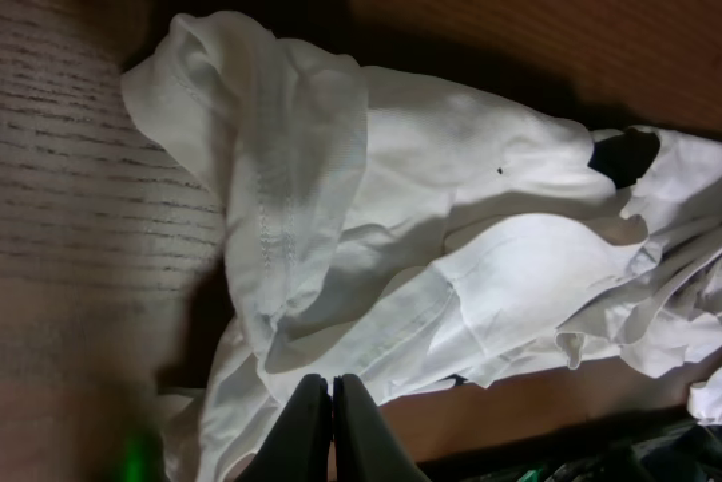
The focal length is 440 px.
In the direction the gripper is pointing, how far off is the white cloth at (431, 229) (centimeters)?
7.4
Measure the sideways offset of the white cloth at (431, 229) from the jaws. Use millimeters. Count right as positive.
+37
